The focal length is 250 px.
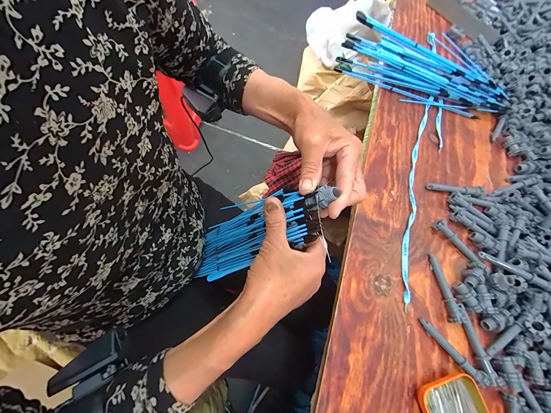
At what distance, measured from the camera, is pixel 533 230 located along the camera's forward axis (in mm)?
408

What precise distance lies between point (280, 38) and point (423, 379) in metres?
2.45

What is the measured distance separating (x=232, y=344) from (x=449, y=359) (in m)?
0.31

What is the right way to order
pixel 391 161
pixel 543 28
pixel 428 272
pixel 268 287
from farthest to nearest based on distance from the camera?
pixel 543 28, pixel 391 161, pixel 428 272, pixel 268 287

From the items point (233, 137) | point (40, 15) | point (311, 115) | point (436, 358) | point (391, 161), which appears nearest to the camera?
point (40, 15)

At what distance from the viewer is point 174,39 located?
283 mm

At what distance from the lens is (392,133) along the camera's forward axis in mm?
462

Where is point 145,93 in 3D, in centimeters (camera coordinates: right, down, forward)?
(-12.2, -10.6, 23.3)

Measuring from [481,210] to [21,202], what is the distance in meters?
0.57

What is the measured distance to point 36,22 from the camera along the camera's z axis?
0.13 metres

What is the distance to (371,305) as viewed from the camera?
1.116 ft

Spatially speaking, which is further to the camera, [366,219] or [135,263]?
[366,219]

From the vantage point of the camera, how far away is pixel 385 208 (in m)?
0.40

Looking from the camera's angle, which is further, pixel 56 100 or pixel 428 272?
pixel 428 272

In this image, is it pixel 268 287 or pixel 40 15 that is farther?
pixel 268 287

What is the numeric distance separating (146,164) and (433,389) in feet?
1.41

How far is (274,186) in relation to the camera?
2.706 feet

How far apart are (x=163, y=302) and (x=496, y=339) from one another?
1.644 feet

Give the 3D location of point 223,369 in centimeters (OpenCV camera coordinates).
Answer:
(-4.3, 13.6, 20.8)

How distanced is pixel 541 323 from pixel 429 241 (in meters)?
0.16

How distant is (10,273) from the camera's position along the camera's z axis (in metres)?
0.16

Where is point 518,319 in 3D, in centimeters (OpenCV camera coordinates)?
(33.6, 15.7, 34.5)

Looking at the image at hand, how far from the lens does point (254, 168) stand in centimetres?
126.5
